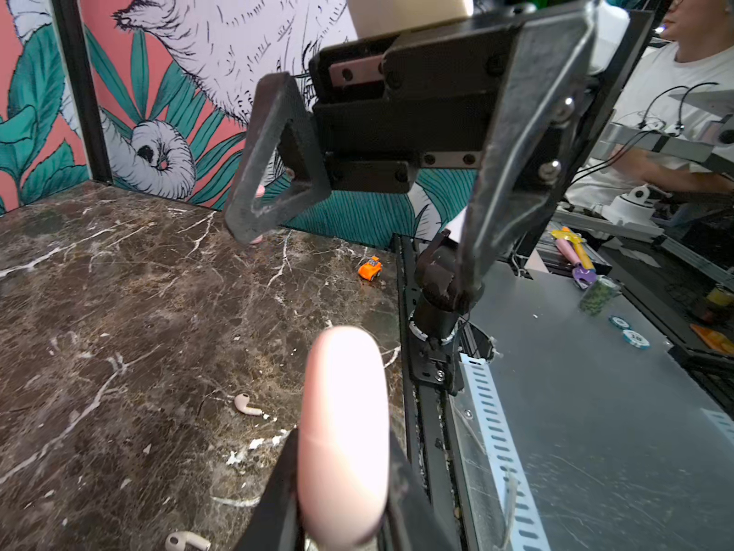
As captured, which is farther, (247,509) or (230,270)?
(230,270)

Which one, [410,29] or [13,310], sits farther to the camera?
[13,310]

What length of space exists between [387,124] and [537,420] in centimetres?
42.1

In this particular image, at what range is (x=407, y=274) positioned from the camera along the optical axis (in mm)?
623

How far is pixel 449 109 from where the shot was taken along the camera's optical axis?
141mm

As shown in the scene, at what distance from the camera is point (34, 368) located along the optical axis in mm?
306

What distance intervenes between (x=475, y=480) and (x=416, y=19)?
382 millimetres

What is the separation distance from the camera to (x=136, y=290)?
0.425 metres

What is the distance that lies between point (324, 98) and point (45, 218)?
64.3cm

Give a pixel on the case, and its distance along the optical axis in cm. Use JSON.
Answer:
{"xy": [344, 430], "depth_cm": 6.5}

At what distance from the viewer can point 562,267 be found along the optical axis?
812 mm

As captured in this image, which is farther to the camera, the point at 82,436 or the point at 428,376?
the point at 428,376

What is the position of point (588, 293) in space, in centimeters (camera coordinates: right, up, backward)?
(44.2, -3.1, -66.6)

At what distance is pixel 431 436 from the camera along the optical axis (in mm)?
372

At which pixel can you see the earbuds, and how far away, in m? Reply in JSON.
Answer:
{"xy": [248, 405], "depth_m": 0.339}

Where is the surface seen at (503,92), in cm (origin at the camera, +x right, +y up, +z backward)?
(4.1, 5.2, -9.6)

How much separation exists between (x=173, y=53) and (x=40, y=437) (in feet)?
2.130

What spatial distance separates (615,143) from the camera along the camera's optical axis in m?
0.639

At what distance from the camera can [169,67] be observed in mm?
591

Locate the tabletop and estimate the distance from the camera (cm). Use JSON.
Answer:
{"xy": [51, 310], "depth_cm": 36.3}
